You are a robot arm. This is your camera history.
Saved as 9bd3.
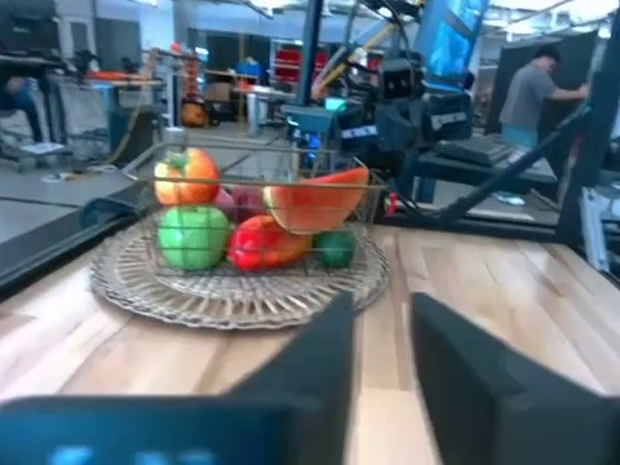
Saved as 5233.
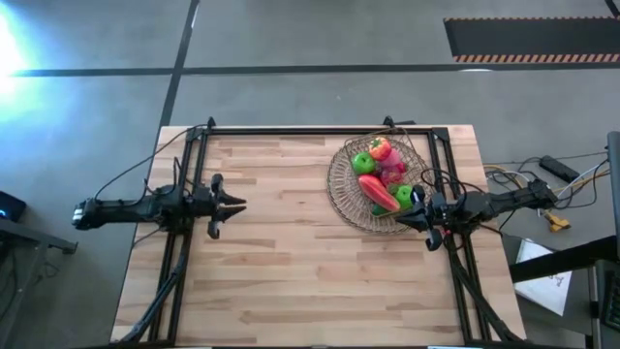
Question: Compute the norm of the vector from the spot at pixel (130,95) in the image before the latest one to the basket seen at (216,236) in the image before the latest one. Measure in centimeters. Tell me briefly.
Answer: About 305.2 cm, straight-line.

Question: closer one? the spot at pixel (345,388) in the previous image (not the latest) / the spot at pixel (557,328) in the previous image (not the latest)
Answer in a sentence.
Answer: That would be the spot at pixel (345,388) in the previous image (not the latest).

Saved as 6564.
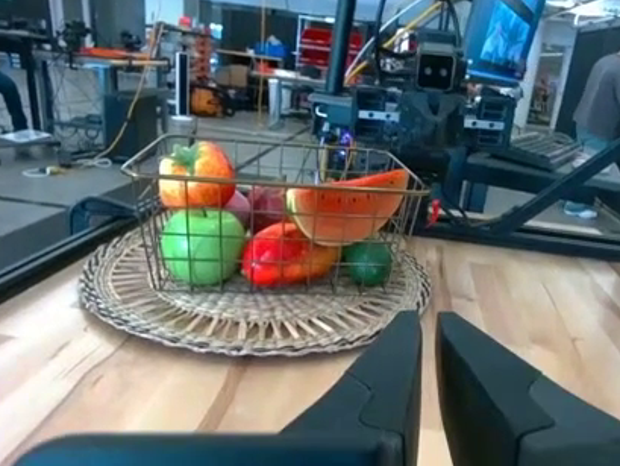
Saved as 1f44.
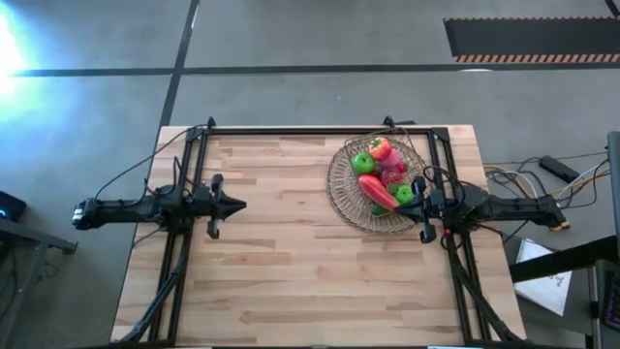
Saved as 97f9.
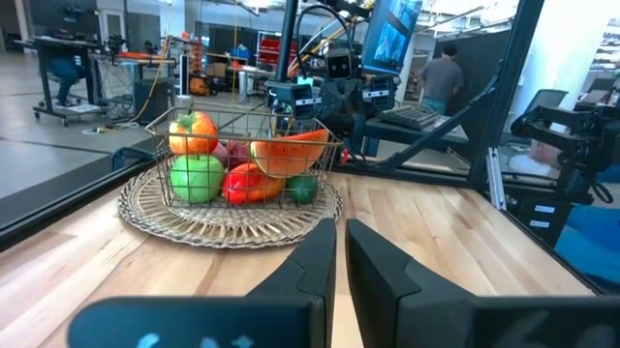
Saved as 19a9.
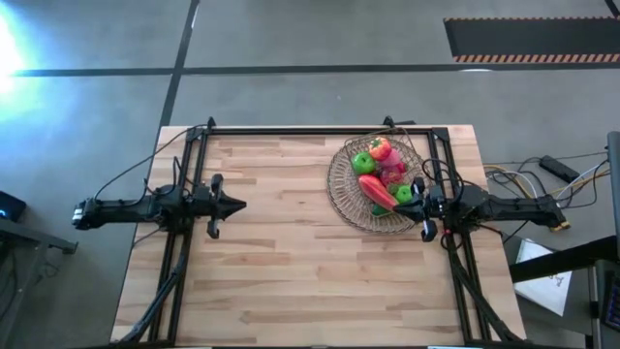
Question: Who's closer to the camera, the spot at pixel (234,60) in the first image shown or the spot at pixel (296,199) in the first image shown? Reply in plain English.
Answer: The spot at pixel (296,199) in the first image shown, it seems.

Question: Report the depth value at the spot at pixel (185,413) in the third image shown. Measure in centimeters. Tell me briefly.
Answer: 28.8 cm or so.

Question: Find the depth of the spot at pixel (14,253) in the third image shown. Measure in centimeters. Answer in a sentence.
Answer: I'd say 44.7 cm.

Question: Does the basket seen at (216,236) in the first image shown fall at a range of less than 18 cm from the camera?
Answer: no

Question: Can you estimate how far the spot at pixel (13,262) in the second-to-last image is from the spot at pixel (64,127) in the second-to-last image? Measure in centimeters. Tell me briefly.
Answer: Around 309.2 cm, point to point.

